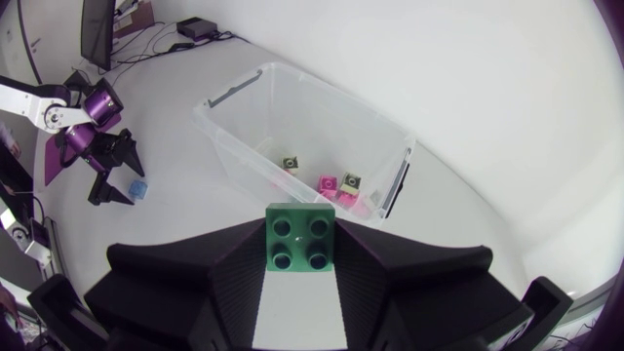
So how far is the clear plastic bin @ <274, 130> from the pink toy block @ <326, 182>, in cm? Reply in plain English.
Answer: Measured in 3D, the distance from the clear plastic bin @ <274, 130> to the pink toy block @ <326, 182> is 15.9cm.
